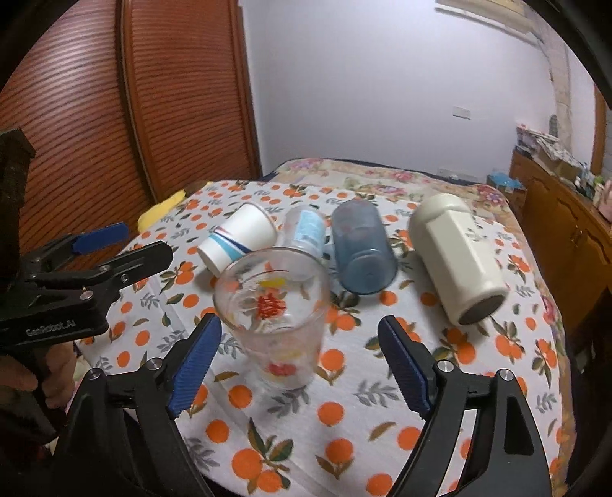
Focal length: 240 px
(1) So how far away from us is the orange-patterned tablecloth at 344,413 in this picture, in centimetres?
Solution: 15.4 centimetres
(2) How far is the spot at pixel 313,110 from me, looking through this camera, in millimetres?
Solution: 1943 millimetres
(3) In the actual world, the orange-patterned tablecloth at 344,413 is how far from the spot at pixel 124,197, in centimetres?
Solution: 91.4 centimetres
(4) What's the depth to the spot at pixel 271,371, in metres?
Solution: 0.139 metres
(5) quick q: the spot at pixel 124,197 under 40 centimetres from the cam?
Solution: No
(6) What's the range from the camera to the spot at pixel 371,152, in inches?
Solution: 79.2 inches
